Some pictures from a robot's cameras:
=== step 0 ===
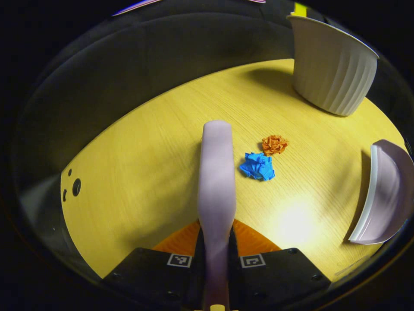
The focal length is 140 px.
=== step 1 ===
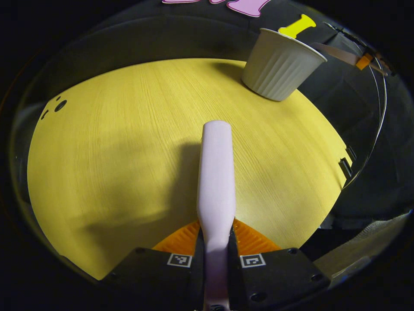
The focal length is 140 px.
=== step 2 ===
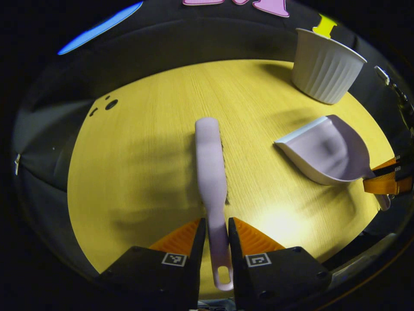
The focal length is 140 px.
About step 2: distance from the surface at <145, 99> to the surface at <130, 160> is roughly 182 mm
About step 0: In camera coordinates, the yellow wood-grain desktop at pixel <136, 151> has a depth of 223 mm.
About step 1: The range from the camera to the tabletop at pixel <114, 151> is 169 mm.
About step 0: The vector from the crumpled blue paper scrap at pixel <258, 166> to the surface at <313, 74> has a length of 240 mm.
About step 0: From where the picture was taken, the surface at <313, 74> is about 159 mm away.
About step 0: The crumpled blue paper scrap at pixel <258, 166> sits 156 mm from the camera.
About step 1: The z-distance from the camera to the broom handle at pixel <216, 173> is 114 mm.
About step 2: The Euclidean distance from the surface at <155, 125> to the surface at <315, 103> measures 388 mm.
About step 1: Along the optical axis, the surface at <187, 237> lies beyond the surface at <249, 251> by 22 mm.
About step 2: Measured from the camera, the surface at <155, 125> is 250 mm away.
